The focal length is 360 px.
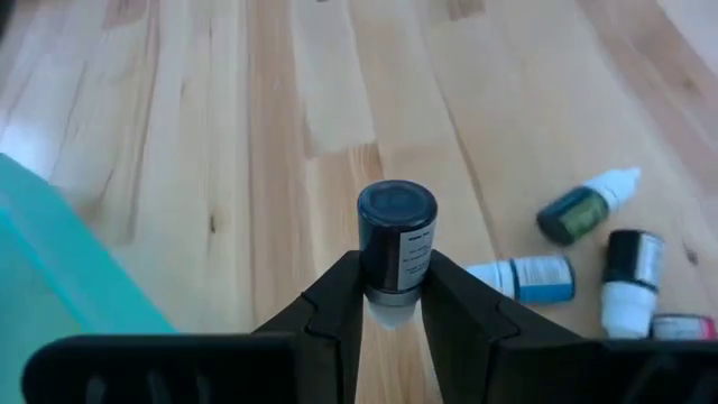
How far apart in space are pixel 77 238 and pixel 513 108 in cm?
24.8

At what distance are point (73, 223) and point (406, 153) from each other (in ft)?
0.642

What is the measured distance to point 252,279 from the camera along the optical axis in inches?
7.50

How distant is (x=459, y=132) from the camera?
20.1 centimetres

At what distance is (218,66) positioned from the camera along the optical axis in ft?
0.873

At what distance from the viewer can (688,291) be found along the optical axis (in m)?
0.148

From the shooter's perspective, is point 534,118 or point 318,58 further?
point 318,58

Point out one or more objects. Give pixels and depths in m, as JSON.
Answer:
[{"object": "small dark food coloring bottle", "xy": [395, 235], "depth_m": 0.082}]

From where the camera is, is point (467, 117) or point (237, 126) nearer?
point (467, 117)

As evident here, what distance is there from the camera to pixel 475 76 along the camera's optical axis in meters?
0.215

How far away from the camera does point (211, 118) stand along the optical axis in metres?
0.246

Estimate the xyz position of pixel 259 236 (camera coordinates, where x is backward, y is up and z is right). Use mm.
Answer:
(-200, -17, -56)

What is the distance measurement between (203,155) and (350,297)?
0.194 m

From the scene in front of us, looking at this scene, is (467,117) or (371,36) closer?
(467,117)

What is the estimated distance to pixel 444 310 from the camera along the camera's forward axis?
0.267 ft

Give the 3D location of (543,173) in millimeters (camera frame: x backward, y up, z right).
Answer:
(-182, 16, 91)

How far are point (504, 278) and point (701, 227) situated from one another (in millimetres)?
92

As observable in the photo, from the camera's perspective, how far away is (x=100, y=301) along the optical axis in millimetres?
151
